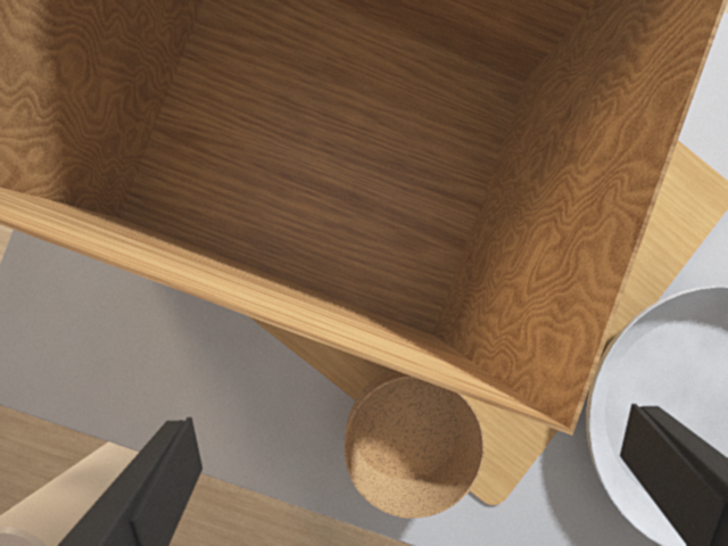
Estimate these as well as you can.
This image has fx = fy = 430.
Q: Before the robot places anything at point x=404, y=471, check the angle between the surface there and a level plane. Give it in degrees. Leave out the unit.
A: 0
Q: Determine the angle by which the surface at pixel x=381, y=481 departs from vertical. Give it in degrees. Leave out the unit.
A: 9
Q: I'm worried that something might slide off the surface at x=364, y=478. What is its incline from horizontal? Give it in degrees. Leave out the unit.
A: 85
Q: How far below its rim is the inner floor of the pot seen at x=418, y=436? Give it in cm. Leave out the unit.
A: 4.8
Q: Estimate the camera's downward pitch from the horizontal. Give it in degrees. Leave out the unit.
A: 88
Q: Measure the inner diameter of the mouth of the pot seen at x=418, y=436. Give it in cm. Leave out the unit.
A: 10.0
